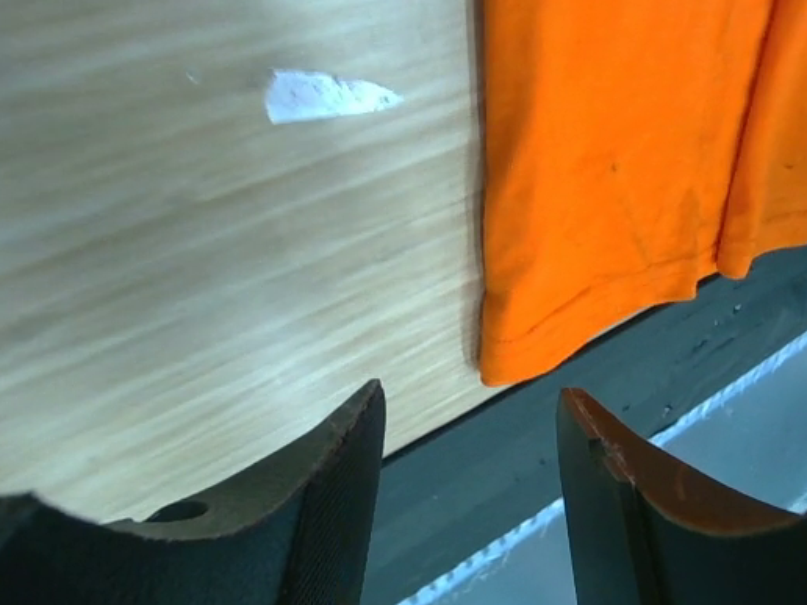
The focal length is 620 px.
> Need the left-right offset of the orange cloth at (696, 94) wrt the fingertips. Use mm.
Right by 83mm.
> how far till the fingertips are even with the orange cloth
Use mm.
130mm.
